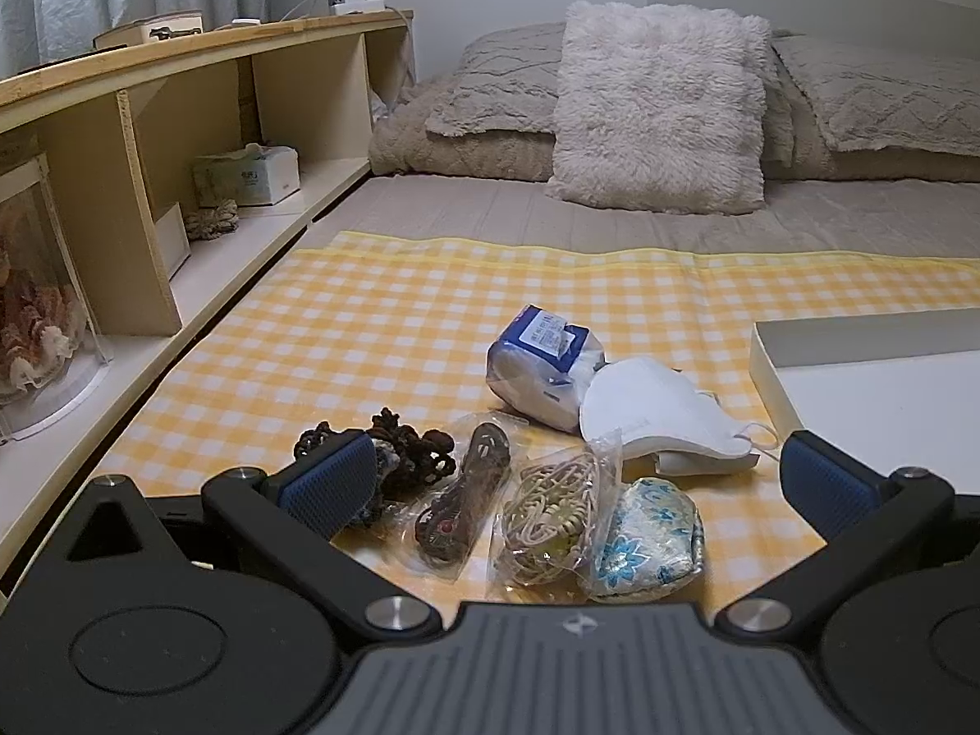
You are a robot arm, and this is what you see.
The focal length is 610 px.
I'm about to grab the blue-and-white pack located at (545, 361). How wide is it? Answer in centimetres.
8.8
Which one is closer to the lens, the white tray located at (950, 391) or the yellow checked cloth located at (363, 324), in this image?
white tray
